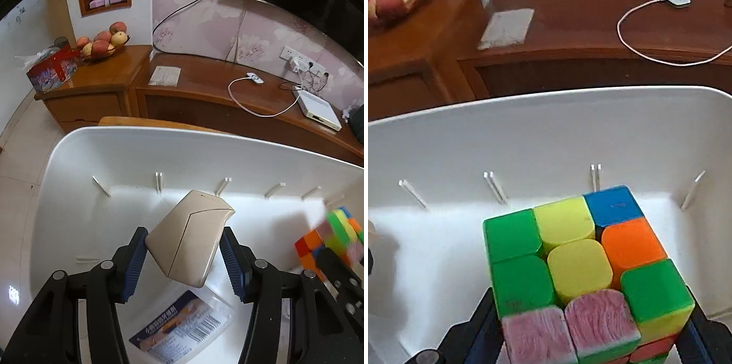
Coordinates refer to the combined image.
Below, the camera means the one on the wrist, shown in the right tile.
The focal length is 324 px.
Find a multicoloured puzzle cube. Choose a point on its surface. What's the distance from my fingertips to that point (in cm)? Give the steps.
Where the fingertips would meet: at (592, 298), depth ≈ 12.9 cm
Multicoloured puzzle cube: at (579, 275), depth ≈ 9.5 cm
Forward = object depth - fingertip depth = 9.5 - 12.9 = -3.4 cm
Right of the fingertips ≈ -0.4 cm
Down from the fingertips ≈ -1.7 cm
Straight-line distance = sqrt(forward^2 + right^2 + down^2) = sqrt((-3.4)^2 + (-0.4)^2 + (-1.7)^2) = 3.8 cm
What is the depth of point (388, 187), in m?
0.179
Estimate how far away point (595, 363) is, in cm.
8.8
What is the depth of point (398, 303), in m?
0.177
